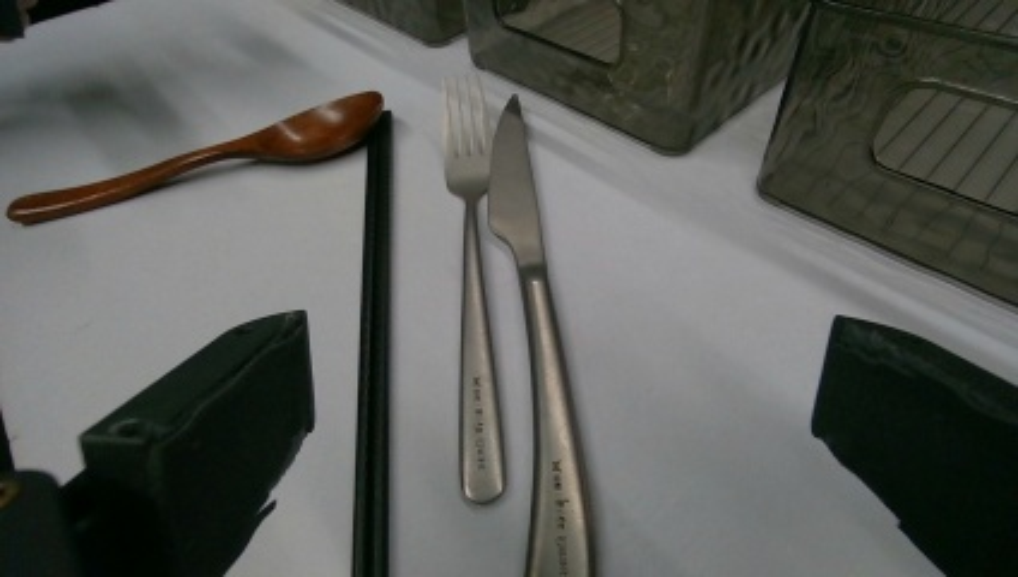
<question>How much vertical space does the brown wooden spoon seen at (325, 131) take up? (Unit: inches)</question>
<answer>0.6</answer>
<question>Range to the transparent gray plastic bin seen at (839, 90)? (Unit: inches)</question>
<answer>6.6</answer>
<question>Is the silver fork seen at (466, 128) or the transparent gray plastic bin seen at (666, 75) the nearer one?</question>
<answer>transparent gray plastic bin</answer>
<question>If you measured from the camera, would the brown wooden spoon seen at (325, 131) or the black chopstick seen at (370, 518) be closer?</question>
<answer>black chopstick</answer>
